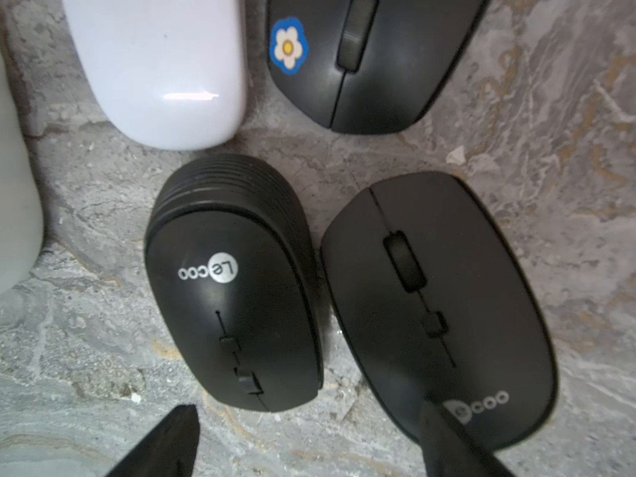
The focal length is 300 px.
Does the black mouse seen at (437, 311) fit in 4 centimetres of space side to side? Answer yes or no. No.
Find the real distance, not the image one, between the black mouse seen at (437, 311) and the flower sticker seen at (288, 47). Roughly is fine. 9 centimetres.
